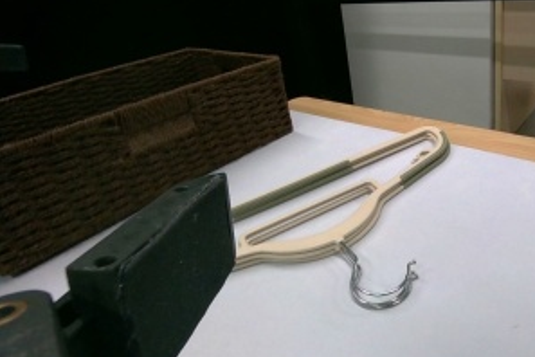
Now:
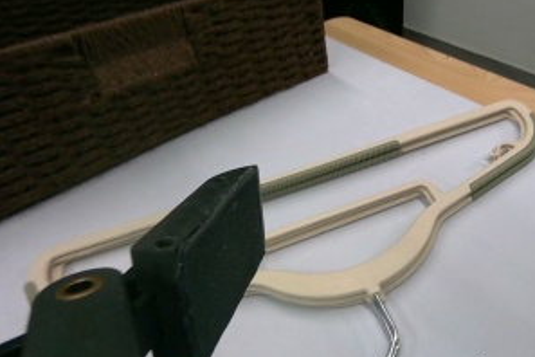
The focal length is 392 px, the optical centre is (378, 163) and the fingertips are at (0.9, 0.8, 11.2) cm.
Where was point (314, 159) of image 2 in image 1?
[288, 181]
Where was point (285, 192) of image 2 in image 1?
[270, 203]
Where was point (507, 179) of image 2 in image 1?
[428, 172]
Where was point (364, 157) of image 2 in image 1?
[325, 174]
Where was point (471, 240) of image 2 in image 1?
[404, 208]
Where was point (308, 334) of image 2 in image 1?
[299, 275]
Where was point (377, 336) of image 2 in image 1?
[346, 269]
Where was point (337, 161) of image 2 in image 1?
[306, 178]
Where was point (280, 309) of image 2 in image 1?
[277, 267]
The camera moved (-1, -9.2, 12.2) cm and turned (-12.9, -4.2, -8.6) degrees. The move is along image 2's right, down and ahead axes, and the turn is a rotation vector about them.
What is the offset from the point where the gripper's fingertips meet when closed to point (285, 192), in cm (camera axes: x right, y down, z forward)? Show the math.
Match in image 1: (270, 203)
Lens distortion: small
Without the rotation = (270, 203) rotated by (12.9, 4.2, 8.6) degrees = (302, 100)
Disparity in y = 100 - 192 = -92 px
Pixels from centre = 100 - 163 = -63 px
Depth = (focal length * move down - pixels from centre * move ahead) / disparity = (392 * (-9.2) - (-63) * 12.2) / (-92) = (-3606.4 - (-768.6)) / (-92) = -2837.8 / (-92) = 30.8 cm
Right of the camera = (x - centre x) * depth / focal length = (285 - 378) * 30.8 / 392 = -7.3 cm
Down from the camera = (y - centre y) * depth / focal length = (192 - 163) * 30.8 / 392 = 2.3 cm
Offset = (right, down, depth) - fingertips = (-7.3, 2.3, 30.8) - (0.9, 0.8, 11.2) = (-8.2, 1.5, 19.6) cm
Would closing now pinch that exact spot? no
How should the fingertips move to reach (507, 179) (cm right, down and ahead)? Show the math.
Match in image 1: (428, 172)
Lens distortion: small
Without the rotation = (428, 172) rotated by (12.9, 4.2, 8.6) degrees = (464, 92)
Disparity in y = 92 - 179 = -87 px
Pixels from centre = 92 - 163 = -71 px
Depth = (focal length * move down - pixels from centre * move ahead) / disparity = (392 * (-9.2) - (-71) * 12.2) / (-87) = (-3606.4 - (-866.2)) / (-87) = -2740.2 / (-87) = 31.5 cm
Right of the camera = (x - centre x) * depth / focal length = (507 - 378) * 31.5 / 392 = 10.4 cm
Down from the camera = (y - centre y) * depth / focal length = (179 - 163) * 31.5 / 392 = 1.3 cm
Offset = (right, down, depth) - fingertips = (10.4, 1.3, 31.5) - (0.9, 0.8, 11.2) = (9.5, 0.5, 20.3) cm
Would closing now pinch that exact spot? no
